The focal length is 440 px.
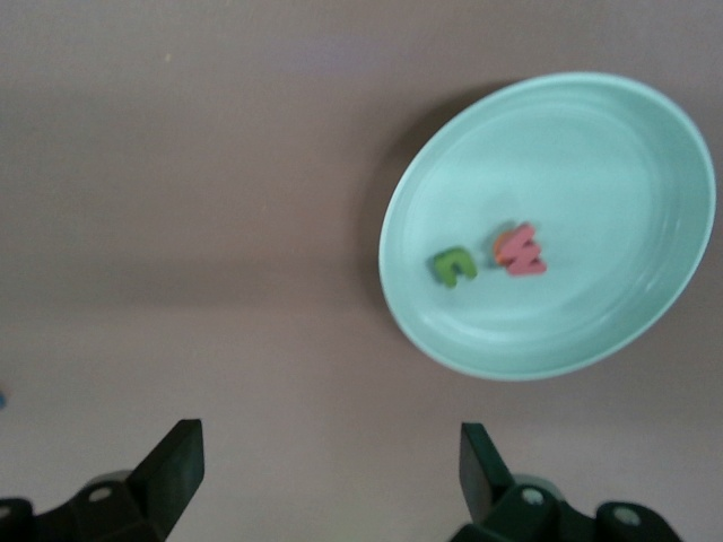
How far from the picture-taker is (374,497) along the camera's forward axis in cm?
40.7

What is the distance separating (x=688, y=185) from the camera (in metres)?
0.251

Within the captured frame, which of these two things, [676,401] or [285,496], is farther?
[285,496]

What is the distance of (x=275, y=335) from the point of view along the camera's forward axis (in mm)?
320

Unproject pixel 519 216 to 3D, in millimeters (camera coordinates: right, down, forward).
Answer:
(97, -36, 274)

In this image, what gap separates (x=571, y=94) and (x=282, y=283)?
20.7cm

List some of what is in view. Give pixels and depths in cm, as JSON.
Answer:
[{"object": "green plate", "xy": [634, 148], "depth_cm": 25.0}]

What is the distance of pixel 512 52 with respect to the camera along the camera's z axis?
23.5 cm

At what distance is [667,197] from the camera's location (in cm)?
26.1

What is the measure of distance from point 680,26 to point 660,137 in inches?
2.24

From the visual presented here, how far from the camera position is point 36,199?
0.269 meters

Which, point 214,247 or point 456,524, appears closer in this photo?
point 214,247

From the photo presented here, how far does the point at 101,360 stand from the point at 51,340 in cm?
3.7

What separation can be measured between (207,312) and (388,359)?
13.7 centimetres

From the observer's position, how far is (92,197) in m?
0.269

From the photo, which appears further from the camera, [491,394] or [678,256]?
[491,394]

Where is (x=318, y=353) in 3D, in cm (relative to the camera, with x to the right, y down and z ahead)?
(-3.5, 6.1, 32.8)

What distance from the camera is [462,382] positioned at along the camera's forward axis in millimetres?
344
